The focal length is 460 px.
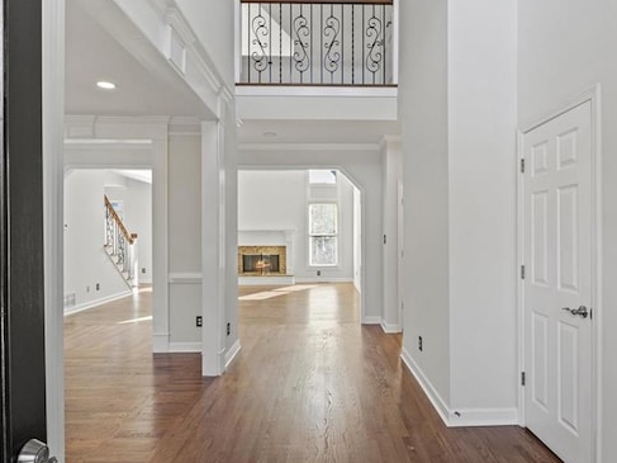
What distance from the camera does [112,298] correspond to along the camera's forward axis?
31.7 feet

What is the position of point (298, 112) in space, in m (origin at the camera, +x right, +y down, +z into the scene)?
(-0.11, -1.34, 5.28)

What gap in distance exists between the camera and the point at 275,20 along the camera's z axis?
312 inches

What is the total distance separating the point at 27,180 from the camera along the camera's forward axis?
84cm

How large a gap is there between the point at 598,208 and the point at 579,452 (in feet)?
4.35

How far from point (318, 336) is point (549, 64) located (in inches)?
172

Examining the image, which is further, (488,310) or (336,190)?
(336,190)

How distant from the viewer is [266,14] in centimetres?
806

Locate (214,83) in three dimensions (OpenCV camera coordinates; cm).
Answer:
(-85, -136, 434)

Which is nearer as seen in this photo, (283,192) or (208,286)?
(208,286)

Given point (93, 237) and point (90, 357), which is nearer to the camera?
point (90, 357)

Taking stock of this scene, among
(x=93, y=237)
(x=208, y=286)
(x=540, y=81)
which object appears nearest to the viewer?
(x=540, y=81)

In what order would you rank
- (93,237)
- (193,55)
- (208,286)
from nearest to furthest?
(193,55)
(208,286)
(93,237)

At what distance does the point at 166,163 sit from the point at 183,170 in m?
0.19

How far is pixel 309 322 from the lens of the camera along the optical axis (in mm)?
7155

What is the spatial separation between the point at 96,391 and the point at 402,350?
305 centimetres

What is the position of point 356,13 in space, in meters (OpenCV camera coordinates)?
(0.76, -3.40, 7.28)

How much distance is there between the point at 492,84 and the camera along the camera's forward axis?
3.24 metres

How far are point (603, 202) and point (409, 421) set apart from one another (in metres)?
1.99

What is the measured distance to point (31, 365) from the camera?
0.84 metres

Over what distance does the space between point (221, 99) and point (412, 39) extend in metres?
1.98

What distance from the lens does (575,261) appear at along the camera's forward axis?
8.22 feet

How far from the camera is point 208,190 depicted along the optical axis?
4.55 meters
